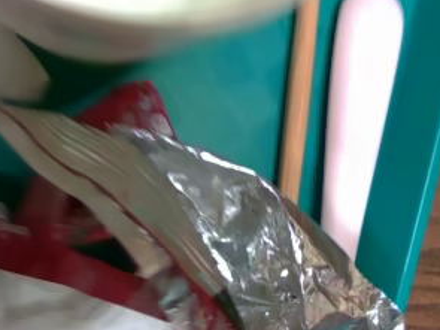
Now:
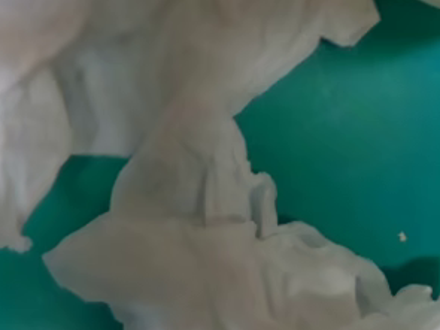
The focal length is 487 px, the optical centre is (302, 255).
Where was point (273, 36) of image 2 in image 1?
out of view
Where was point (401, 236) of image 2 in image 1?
hidden
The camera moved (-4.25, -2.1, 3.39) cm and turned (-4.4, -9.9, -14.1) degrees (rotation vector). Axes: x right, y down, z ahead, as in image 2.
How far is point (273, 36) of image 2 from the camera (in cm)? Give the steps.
In image 1: out of view, so can't triangulate
Estimated depth ≈ 8.2 cm
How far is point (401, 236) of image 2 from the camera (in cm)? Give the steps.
In image 1: hidden, so can't triangulate
Estimated depth ≈ 10.9 cm
